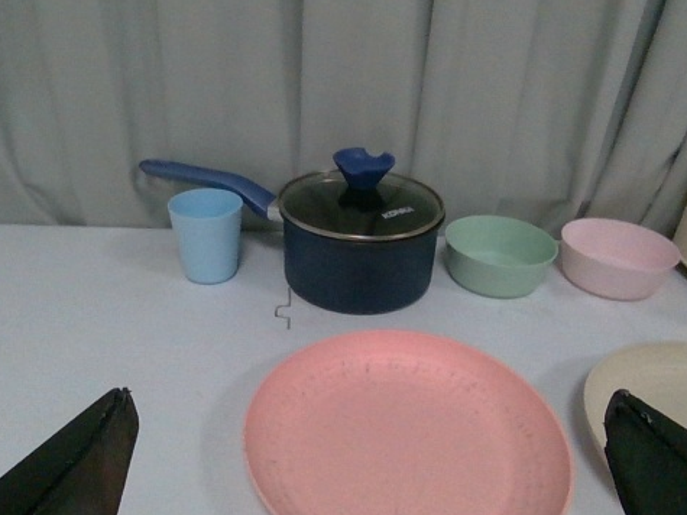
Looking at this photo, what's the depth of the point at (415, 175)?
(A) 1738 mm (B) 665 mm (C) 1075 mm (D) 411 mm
(B) 665 mm
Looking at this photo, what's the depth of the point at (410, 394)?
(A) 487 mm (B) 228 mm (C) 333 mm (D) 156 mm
(A) 487 mm
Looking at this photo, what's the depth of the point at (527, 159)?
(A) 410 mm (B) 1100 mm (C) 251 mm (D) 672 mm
(D) 672 mm
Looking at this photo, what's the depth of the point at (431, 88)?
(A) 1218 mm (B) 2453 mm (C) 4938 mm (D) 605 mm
(D) 605 mm
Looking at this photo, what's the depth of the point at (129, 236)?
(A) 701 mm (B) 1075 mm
(A) 701 mm
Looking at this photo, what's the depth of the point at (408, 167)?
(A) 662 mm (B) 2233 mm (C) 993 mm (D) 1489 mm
(A) 662 mm
